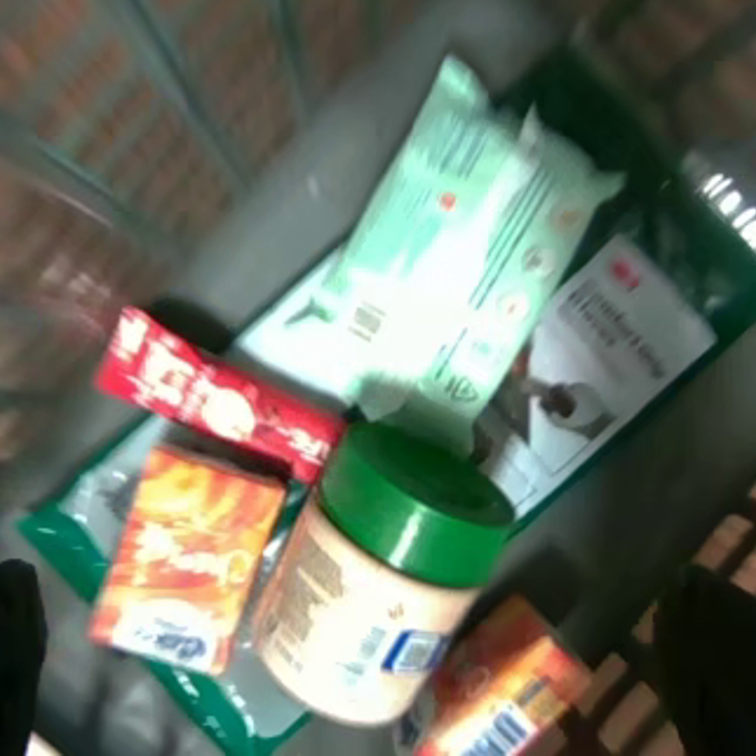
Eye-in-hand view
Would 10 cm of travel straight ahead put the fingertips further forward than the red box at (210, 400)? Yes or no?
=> No
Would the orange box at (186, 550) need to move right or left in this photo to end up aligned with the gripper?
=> Right
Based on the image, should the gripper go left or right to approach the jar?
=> Right
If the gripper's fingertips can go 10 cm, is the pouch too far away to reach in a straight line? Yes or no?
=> Yes
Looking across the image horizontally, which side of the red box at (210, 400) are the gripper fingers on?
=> Right
